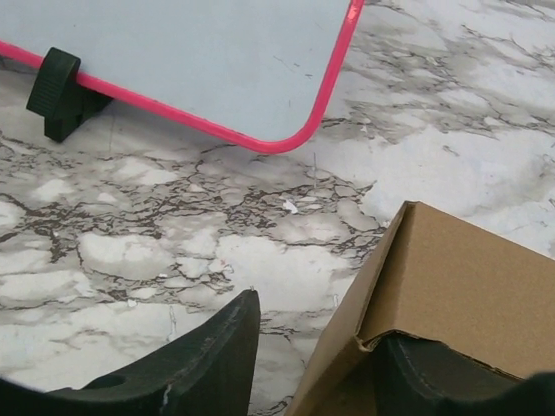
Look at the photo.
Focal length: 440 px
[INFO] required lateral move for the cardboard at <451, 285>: right
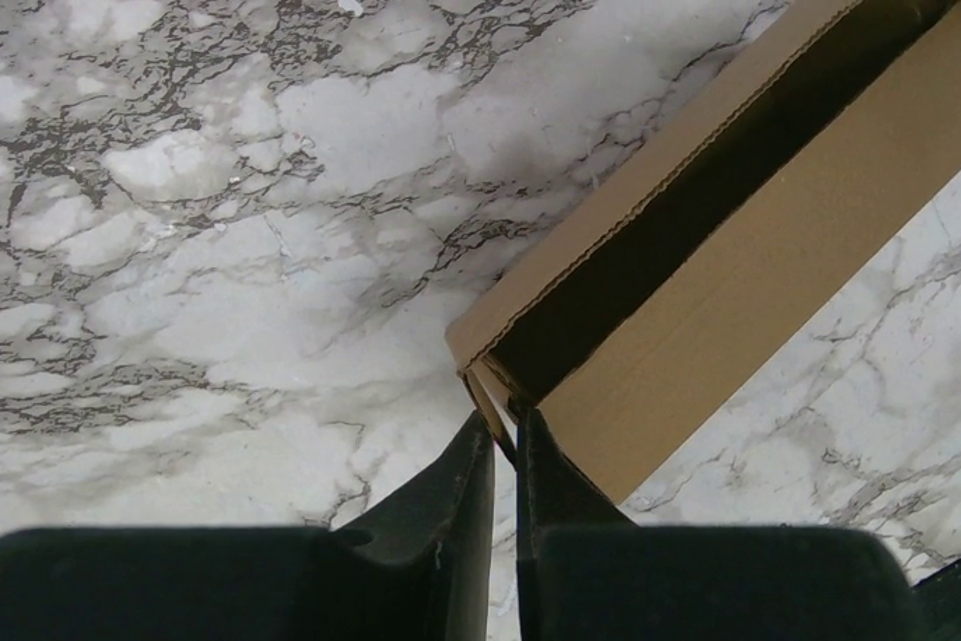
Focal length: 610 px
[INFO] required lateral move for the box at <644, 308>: right
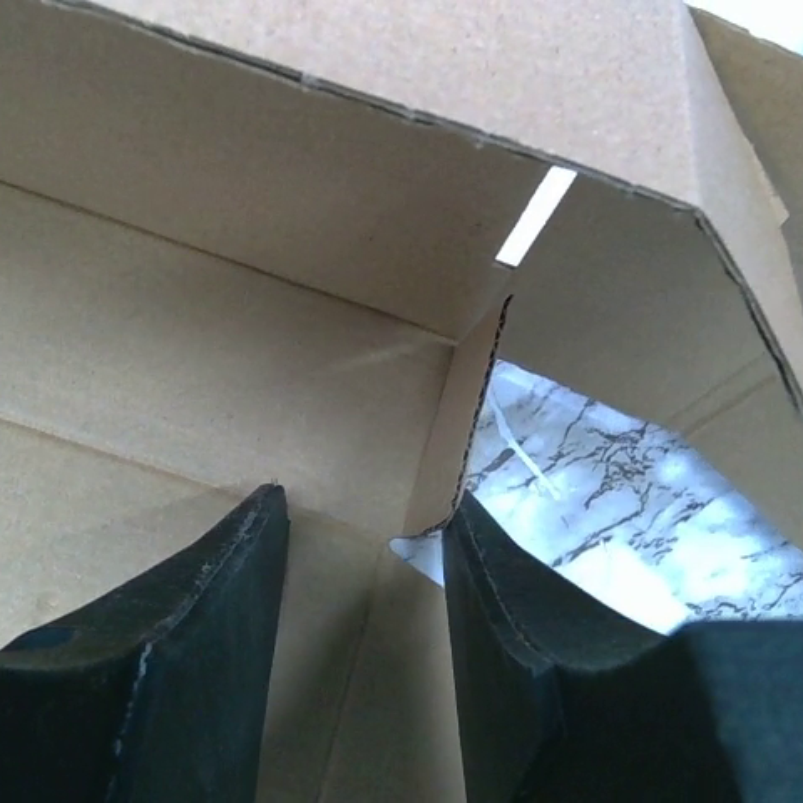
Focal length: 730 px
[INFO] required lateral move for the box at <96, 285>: left
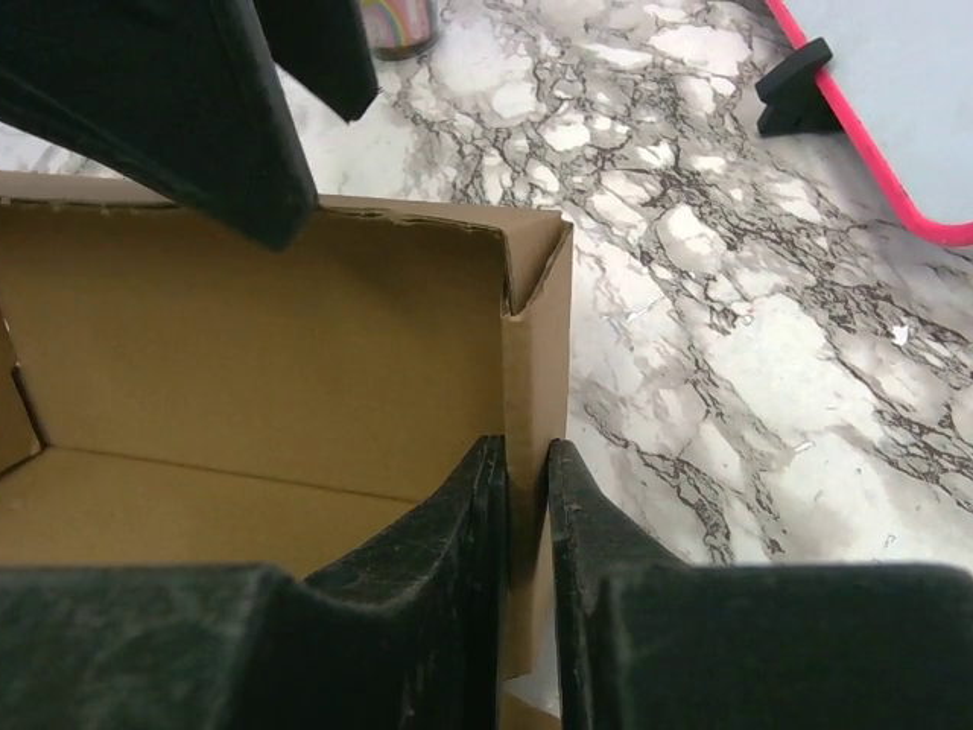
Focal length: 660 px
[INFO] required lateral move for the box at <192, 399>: left
